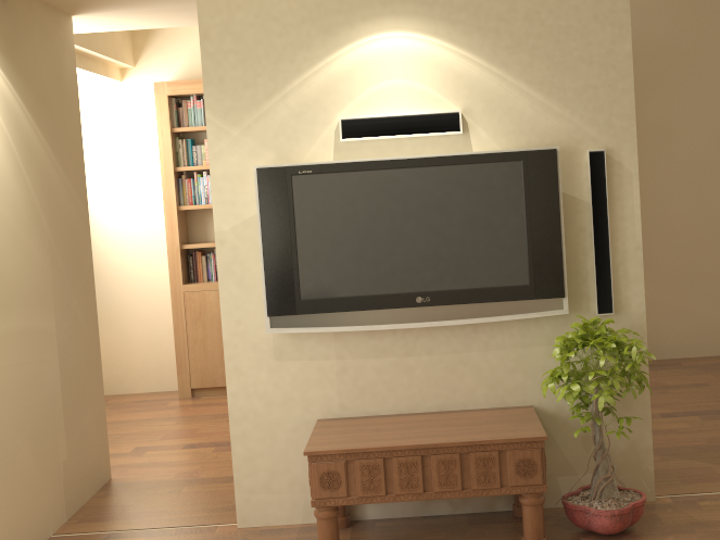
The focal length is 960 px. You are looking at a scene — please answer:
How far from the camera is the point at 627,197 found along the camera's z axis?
14.3 ft

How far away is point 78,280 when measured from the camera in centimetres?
529

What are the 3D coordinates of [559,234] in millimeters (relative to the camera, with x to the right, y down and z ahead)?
(900, -161, 4287)

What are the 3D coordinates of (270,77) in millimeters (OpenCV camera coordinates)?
(-406, -881, 4418)

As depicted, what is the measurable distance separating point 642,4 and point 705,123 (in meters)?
1.06

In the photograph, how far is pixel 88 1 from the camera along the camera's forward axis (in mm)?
5016

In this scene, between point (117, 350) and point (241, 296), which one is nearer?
point (241, 296)

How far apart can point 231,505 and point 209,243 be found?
296 cm

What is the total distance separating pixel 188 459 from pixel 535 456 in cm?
262

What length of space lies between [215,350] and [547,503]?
12.1ft

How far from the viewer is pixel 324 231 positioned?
4357mm

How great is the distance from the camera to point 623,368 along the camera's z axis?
4.29 metres

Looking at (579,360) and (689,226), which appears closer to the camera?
(579,360)

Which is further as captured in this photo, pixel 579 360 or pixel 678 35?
pixel 678 35

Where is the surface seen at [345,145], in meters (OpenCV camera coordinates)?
(-0.06, -0.57, 4.42)

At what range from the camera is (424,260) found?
4.34 meters

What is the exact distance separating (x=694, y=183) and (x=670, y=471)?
3.30 m

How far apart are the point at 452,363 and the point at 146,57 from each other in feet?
14.4

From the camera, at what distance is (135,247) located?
7843mm

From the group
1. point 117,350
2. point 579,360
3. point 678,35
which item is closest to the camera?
point 579,360

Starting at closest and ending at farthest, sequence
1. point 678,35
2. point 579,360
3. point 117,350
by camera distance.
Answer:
point 579,360 < point 678,35 < point 117,350

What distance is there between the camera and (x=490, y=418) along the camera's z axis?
4.30m

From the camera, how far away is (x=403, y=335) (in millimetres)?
4493
